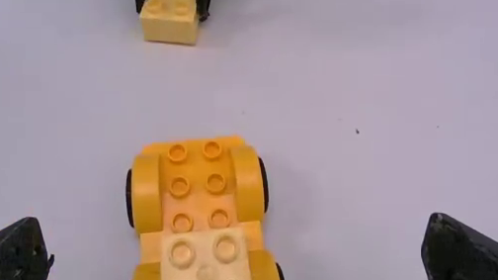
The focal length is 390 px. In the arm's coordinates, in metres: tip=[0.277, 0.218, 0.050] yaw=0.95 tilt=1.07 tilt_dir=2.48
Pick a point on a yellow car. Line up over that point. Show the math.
Yellow car: at (197, 194)
Where the gripper would land: (225, 276)
Gap right in the image ≈ -0.012 m
Gap up in the image ≈ 0.036 m
Image right, in the arm's axes = (cos(yaw), sin(yaw)) = (cos(0.95), sin(0.95)) = (0.582, 0.813)
Image up, in the arm's axes = (-sin(yaw), cos(yaw)) = (-0.813, 0.582)
Move = gap right × image right + gap up × image up = -0.012 × (0.582, 0.813) + 0.036 × (-0.813, 0.582) = (-0.036, 0.011) m
New position = tip + move = (0.277, 0.218) + (-0.036, 0.011) = (0.241, 0.229) m
Length of the move = √((-0.036)² + 0.011²) = 0.038 m
Lined up before moving (within 0.02 m)? 0.038 ≥ 0.02, so no
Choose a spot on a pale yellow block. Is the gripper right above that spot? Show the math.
Pale yellow block: at (168, 16)
Where the gripper would land: (225, 276)
Gap right in the image ≈ -0.034 m
Gap up in the image ≈ 0.142 m
Image right, in the arm's axes = (cos(yaw), sin(yaw)) = (cos(0.95), sin(0.95)) = (0.582, 0.813)
Image up, in the arm's axes = (-sin(yaw), cos(yaw)) = (-0.813, 0.582)
Move = gap right × image right + gap up × image up = -0.034 × (0.582, 0.813) + 0.142 × (-0.813, 0.582) = (-0.135, 0.055) m
New position = tip + move = (0.277, 0.218) + (-0.135, 0.055) = (0.142, 0.273) m
Length of the move = √((-0.135)² + 0.055²) = 0.146 m
Lined up (within 0.02 m)? 0.146 ≥ 0.02, so no
